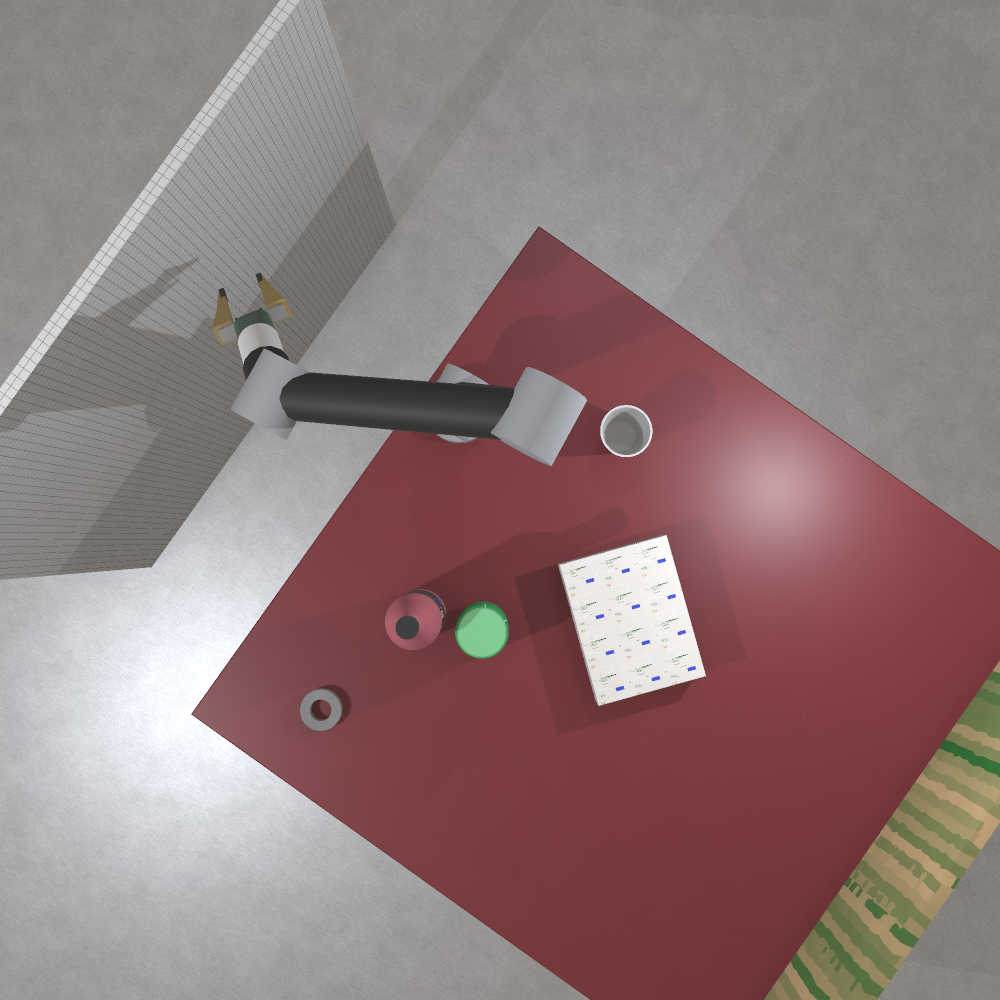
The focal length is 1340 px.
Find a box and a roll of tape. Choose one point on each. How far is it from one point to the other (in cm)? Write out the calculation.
Box: pixel (631, 620), depth ≈ 193.6 cm
Roll of tape: pixel (309, 715), depth ≈ 197.7 cm
Difference across the image ≈ 49.4 cm
Depth difference = 197.7 - 193.6 = 4.1 cm
Distance = √(difference across the image² + depth difference²) = √(49.4² + 4.1²) = 49.6 cm
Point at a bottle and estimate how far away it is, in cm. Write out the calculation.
Position in the image: (415, 619)
Edges: (397, 600), (435, 638)
Size in pixels = √((435 - 397)² + (638 - 600)²) = 54 px
Actual size ≈ 7.3 cm
Depth = focal length · actual size / size in pixels = 1340 · 7.3 / 54 = 181.1 cm
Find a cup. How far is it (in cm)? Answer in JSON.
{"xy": [626, 431], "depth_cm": 200.4}
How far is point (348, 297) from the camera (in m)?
2.94
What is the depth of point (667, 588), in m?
1.94
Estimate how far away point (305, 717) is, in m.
1.98
